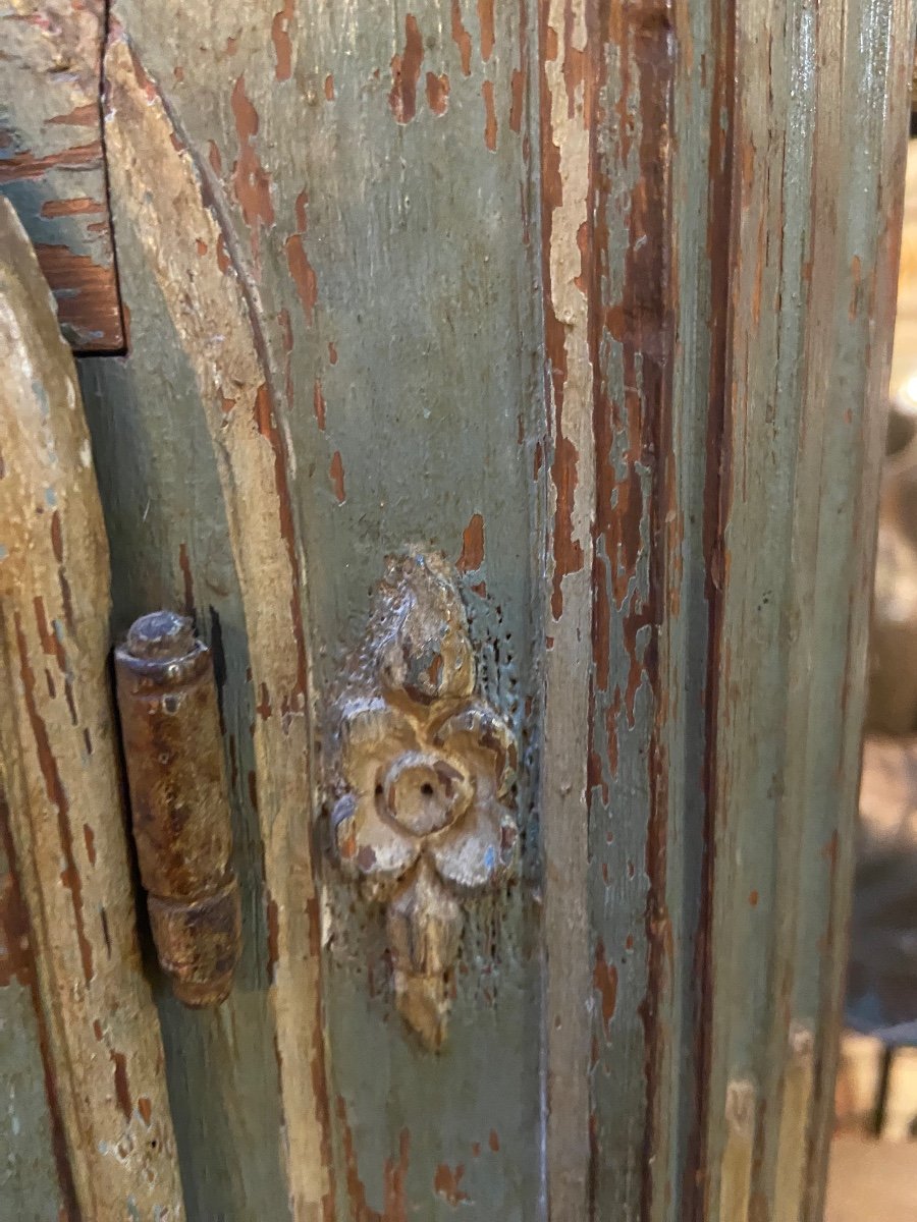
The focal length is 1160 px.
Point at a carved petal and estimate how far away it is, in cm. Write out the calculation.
Location: (475, 848)
Endpoints: (444, 880), (506, 813)
Size in pixels = sqrt((506 - 444)^2 + (880 - 813)^2) = 91 px
True size: about 2.1 cm
Distance from the camera = focal length * true size / size in pixels = 1160 * 2.1 / 91 = 26.8 cm
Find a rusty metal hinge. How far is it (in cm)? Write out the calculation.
Location: (181, 806)
Endpoints: (159, 611), (207, 1003)
Size in pixels = sqrt((207 - 159)^2 + (1003 - 611)^2) = 395 px
True size: about 8.1 cm
Distance from the camera = focal length * true size / size in pixels = 1160 * 8.1 / 395 = 23.8 cm
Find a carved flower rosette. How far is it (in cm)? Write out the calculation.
Location: (423, 782)
Endpoints: (416, 555), (430, 1046)
Size in pixels = sqrt((430 - 416)^2 + (1046 - 555)^2) = 491 px
True size: about 11.2 cm
Distance from the camera = focal length * true size / size in pixels = 1160 * 11.2 / 491 = 26.5 cm
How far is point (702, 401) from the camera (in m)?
0.25
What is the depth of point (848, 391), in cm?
27.8
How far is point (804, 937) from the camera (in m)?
0.31
